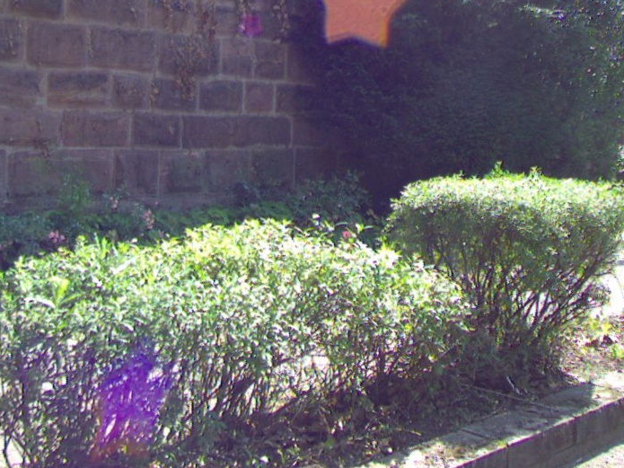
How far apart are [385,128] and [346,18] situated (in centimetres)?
210

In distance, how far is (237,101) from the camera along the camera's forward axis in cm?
980

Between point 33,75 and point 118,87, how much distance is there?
99 cm

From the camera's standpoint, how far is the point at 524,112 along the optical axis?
442 inches

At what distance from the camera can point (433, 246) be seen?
15.0 feet

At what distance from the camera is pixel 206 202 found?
31.6ft

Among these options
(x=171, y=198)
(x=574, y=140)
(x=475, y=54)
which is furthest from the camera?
(x=574, y=140)

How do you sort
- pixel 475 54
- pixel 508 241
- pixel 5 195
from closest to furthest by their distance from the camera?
pixel 508 241 → pixel 5 195 → pixel 475 54

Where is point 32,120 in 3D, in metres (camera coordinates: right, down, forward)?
(-2.55, -0.98, 7.87)

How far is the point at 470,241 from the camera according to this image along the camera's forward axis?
13.9ft

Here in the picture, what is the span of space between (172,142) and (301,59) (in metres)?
2.16

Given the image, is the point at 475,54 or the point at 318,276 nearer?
the point at 318,276

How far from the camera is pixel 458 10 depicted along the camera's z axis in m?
10.6

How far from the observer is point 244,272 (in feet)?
25.6

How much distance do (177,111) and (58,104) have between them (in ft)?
4.82

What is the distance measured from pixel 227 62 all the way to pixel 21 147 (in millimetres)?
2728

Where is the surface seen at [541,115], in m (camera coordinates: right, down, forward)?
(2.77, -1.41, 11.32)

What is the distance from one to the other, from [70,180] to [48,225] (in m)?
0.71

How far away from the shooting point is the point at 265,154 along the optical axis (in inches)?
403

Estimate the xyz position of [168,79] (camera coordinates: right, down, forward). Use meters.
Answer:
(-1.49, -1.54, 9.07)

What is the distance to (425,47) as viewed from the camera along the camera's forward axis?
10.6 m

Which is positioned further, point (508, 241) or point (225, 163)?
point (225, 163)

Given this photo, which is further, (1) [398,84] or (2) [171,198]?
(1) [398,84]
